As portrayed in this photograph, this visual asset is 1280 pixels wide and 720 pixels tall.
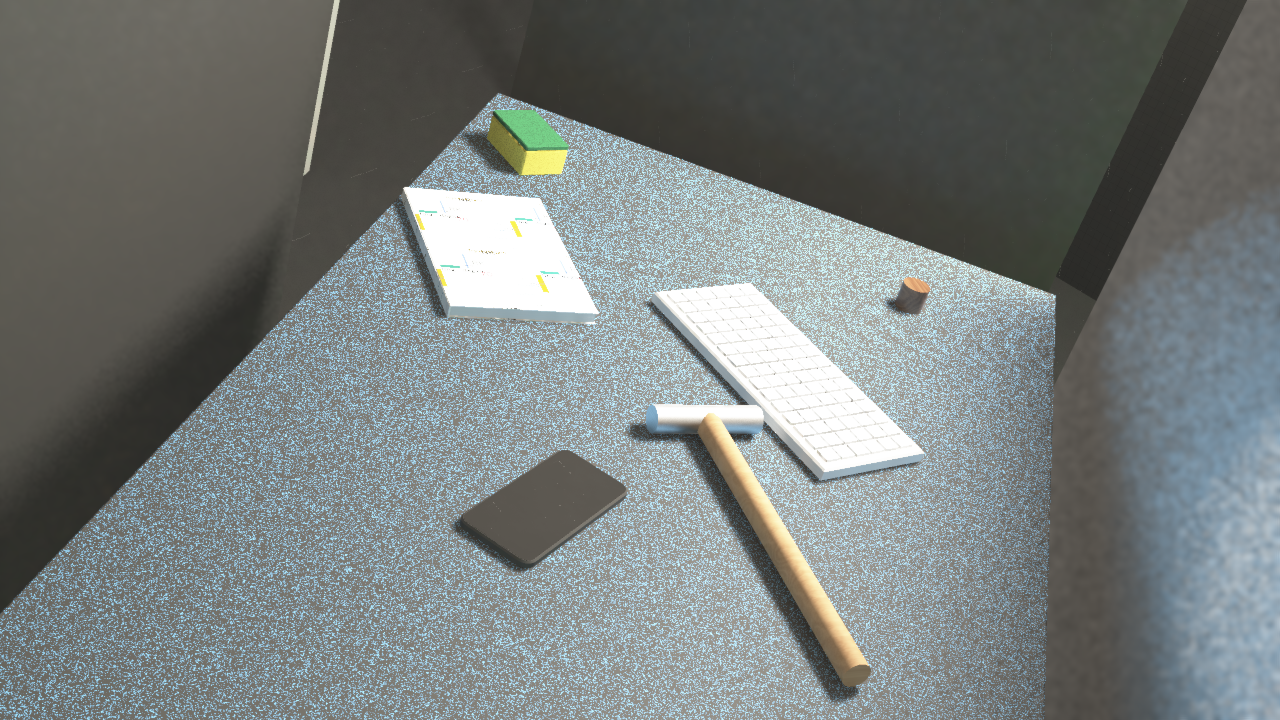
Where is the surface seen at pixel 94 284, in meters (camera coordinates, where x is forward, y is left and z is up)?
(1.606, 0.553, 0.077)

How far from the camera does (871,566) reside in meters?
1.381

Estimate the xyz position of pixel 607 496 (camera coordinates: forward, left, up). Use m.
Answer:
(1.347, 0.028, -0.116)

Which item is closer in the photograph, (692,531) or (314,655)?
(314,655)

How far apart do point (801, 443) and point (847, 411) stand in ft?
0.291

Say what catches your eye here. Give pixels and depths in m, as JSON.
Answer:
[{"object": "cylinder", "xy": [912, 295], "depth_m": 1.782}, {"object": "book", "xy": [496, 258], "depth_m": 1.618}]

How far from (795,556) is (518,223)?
549 mm

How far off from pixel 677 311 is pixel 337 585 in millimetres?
563

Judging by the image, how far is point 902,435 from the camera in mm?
1541

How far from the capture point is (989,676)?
1.300 metres

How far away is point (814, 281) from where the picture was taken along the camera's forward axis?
1.797 m

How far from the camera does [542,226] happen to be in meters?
1.701

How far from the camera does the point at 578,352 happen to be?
5.048ft

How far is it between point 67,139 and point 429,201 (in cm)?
38.4

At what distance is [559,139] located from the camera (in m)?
1.833

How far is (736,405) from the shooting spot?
149.1 cm

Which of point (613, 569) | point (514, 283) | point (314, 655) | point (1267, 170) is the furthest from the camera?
point (514, 283)

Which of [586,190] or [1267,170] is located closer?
[1267,170]
